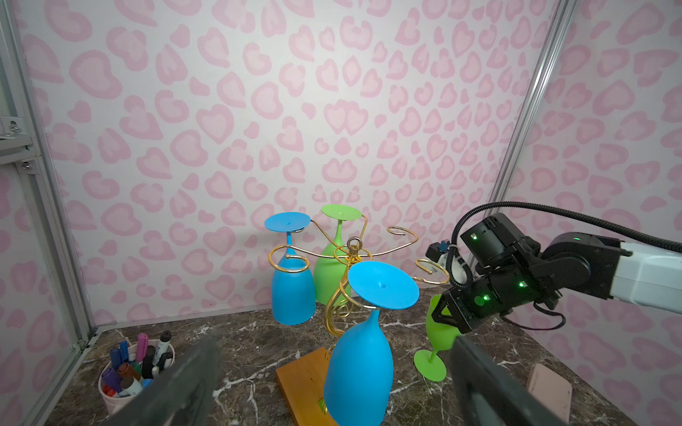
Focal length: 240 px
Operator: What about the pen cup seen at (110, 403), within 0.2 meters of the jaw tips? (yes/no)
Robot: no
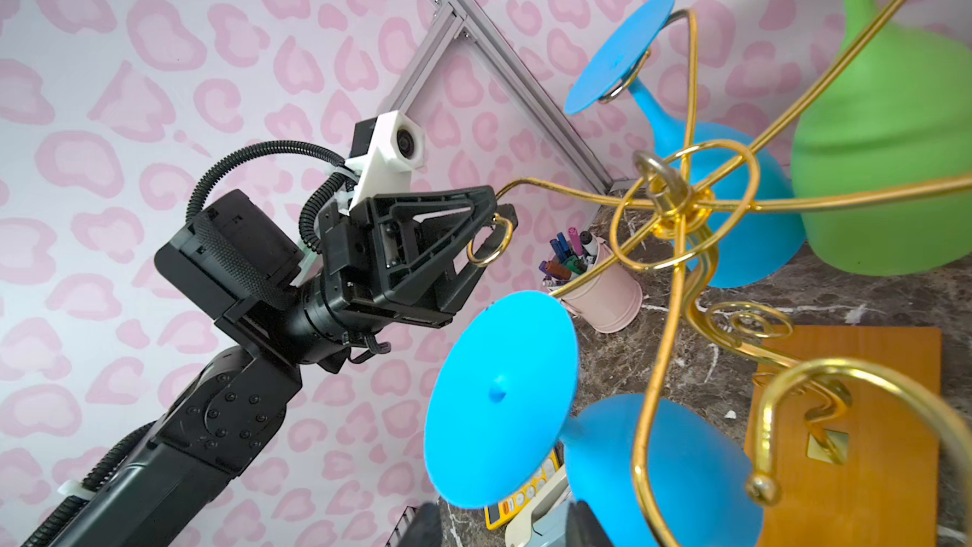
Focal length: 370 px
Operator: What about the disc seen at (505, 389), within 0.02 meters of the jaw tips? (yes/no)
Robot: no
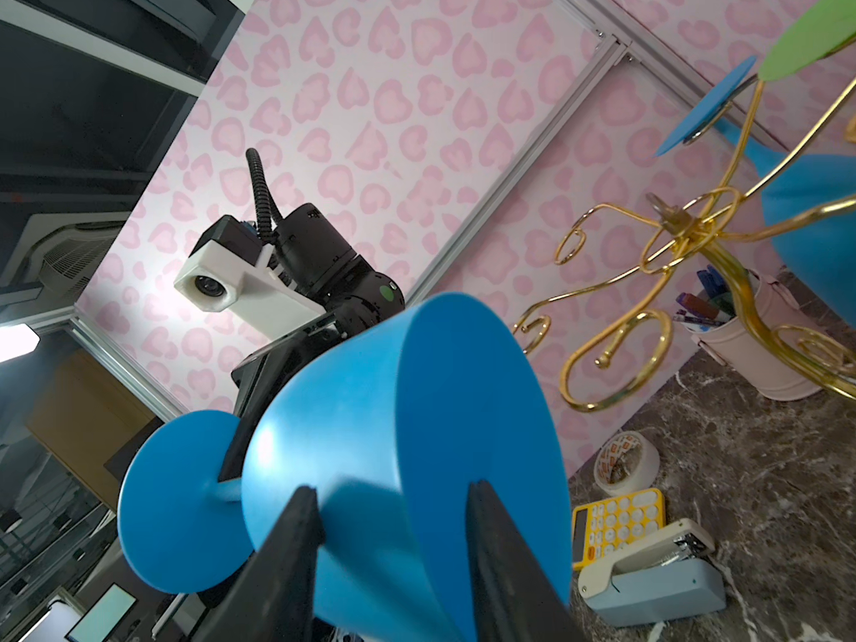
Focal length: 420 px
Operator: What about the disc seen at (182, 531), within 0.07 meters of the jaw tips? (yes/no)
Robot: no
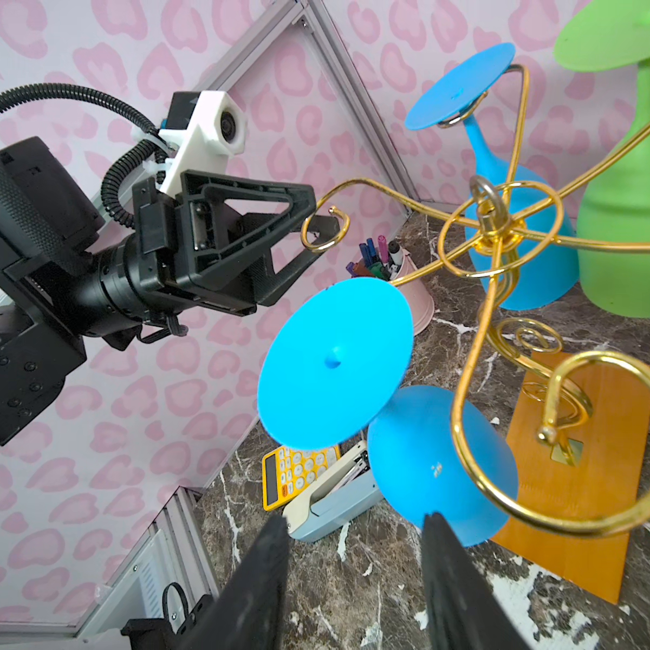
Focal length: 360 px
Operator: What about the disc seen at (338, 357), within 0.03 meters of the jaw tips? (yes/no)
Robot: no
